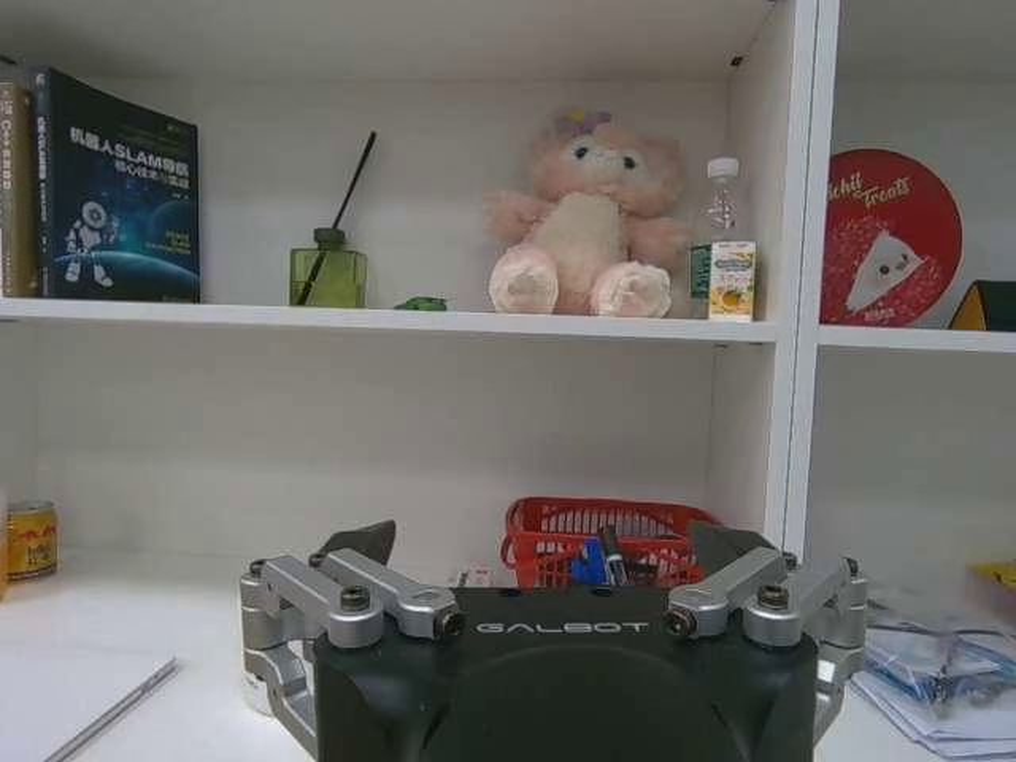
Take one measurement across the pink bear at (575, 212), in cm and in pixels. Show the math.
Physical size ≈ 21.3 cm
Endpoints: (489, 210), (663, 216)
Size in pixels = sqrt((663 - 489)^2 + (216 - 210)^2) = 174 px
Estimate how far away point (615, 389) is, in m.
0.834
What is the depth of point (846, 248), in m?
0.728
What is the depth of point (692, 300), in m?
0.682
